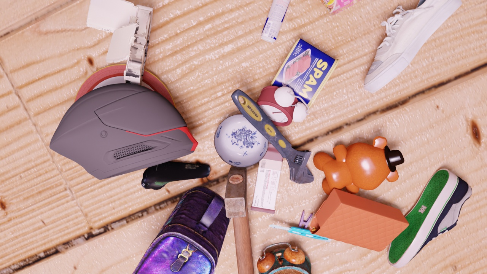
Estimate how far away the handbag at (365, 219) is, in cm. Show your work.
Edges: (318, 209), (399, 234)
Real size ≈ 18.0 cm
Size in the image = √((399 − 318)² + (234 − 209)²) = 85 px
Focal length ≈ 350 px
Depth = focal length × real size ÷ size in the image = 350 × 18.0 ÷ 85 = 74.1 cm
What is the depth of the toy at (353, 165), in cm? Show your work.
Edges: (317, 168), (400, 151)
Real size ≈ 17.5 cm
Size in the image = √((400 − 317)² + (168 − 151)²) = 85 px
Depth = focal length × real size ÷ size in the image = 350 × 17.5 ÷ 85 = 72.1 cm
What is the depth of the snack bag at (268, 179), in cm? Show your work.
Edges: (270, 143), (259, 211)
Real size ≈ 15.2 cm
Size in the image = √((270 − 259)² + (211 − 143)²) = 69 px
Depth = focal length × real size ÷ size in the image = 350 × 15.2 ÷ 69 = 77.1 cm
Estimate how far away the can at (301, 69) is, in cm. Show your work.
Edges: (337, 59), (308, 107)
Real size ≈ 11.5 cm
Size in the image = √((337 − 308)² + (107 − 59)²) = 56 px
Depth = focal length × real size ÷ size in the image = 350 × 11.5 ÷ 56 = 71.9 cm
